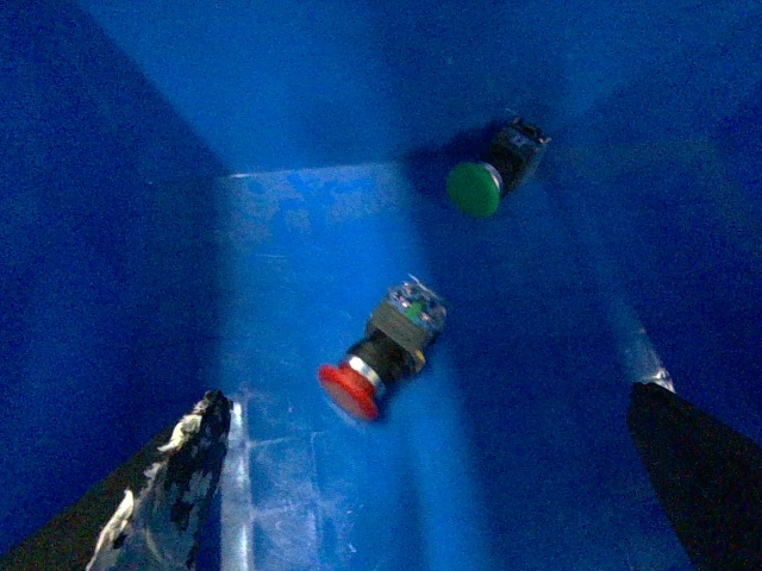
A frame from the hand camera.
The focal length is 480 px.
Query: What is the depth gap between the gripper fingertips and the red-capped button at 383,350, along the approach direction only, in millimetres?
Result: Around 117 millimetres
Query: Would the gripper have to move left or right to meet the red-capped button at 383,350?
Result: Left
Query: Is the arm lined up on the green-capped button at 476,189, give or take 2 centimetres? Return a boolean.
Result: False
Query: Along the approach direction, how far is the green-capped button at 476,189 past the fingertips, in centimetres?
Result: Around 20.7 centimetres
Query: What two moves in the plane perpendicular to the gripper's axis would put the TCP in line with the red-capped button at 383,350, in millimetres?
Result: Left by 12 millimetres / down by 74 millimetres
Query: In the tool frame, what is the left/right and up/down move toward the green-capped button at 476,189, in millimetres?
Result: Right by 44 millimetres / down by 21 millimetres
